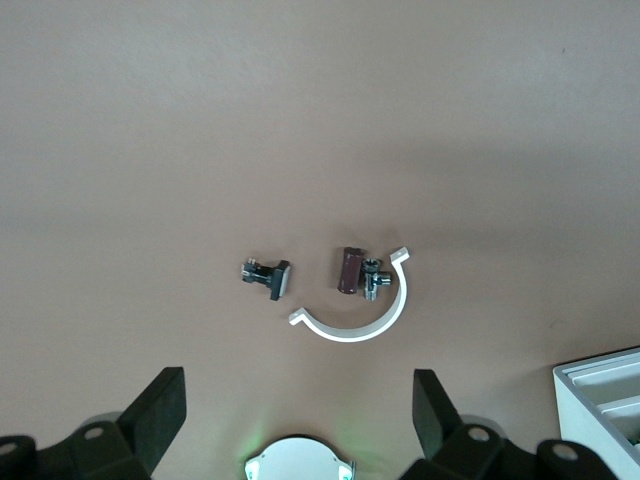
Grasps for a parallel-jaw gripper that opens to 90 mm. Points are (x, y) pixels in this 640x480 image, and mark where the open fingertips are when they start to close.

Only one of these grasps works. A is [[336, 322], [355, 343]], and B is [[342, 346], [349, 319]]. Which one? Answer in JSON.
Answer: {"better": "B", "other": "off_balance"}

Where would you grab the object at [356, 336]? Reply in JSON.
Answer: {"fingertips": [[365, 311], [382, 339]]}

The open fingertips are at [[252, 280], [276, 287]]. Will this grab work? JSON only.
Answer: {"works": false, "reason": "too_narrow"}

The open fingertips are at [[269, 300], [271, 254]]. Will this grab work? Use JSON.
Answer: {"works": true}

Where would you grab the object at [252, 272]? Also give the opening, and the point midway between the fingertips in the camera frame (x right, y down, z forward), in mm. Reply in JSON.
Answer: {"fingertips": [[266, 260], [267, 297]], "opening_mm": 60, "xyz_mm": [-80, 51, 559]}

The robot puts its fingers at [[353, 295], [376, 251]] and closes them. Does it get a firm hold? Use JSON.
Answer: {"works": true}

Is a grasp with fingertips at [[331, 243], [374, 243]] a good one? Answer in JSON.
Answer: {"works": false, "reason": "slips"}

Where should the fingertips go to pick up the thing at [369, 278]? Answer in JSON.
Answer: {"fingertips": [[356, 299], [367, 243]]}

